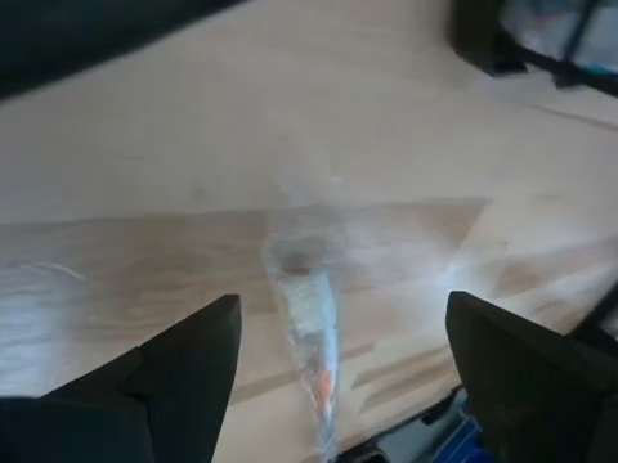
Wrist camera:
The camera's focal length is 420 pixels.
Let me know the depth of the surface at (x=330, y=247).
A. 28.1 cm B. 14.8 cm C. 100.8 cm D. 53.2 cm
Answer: B
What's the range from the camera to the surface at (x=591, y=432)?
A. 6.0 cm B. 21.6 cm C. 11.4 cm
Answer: A
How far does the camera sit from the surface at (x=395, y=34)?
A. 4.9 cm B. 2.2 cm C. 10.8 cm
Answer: C
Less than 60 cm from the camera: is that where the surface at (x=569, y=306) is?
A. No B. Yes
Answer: B
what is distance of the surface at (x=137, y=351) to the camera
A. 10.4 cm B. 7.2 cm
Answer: B
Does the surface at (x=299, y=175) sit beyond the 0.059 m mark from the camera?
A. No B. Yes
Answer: B
